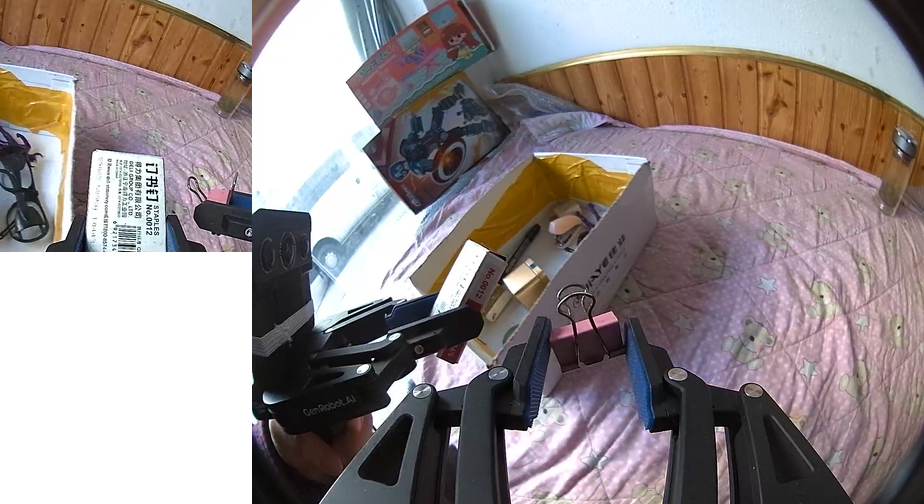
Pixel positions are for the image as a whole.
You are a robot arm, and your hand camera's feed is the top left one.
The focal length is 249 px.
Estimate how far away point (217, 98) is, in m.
0.769
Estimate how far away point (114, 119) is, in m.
0.512
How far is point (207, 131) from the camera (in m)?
0.620
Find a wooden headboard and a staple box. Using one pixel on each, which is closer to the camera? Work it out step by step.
Wooden headboard: pixel (126, 20), depth ≈ 61.3 cm
Staple box: pixel (128, 219), depth ≈ 11.0 cm
Depths: 11.0 < 61.3
Closer: staple box
